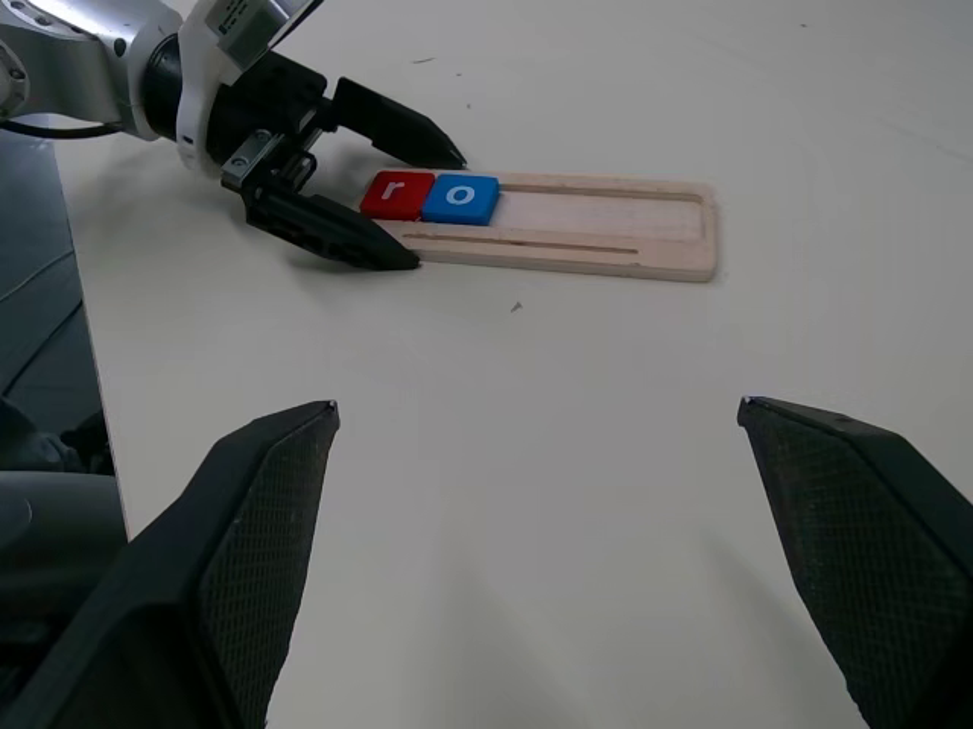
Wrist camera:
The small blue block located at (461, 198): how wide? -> roughly 3.3 cm
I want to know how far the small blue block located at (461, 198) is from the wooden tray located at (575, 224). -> roughly 5.5 cm
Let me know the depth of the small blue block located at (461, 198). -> roughly 28.2 cm
